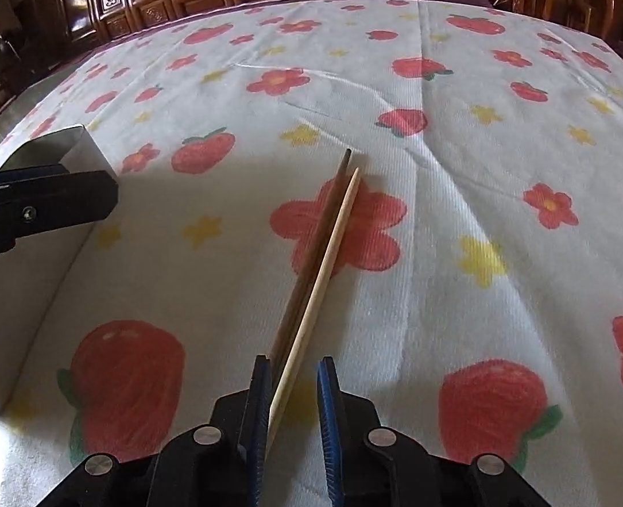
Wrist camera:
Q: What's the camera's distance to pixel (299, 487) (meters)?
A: 0.109m
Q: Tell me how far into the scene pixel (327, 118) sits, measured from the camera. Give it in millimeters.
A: 240mm
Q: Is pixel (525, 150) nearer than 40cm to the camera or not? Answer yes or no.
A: yes
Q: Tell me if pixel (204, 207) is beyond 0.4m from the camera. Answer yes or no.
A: no
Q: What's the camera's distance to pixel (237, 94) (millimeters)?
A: 288mm
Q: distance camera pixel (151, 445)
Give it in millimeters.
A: 124mm
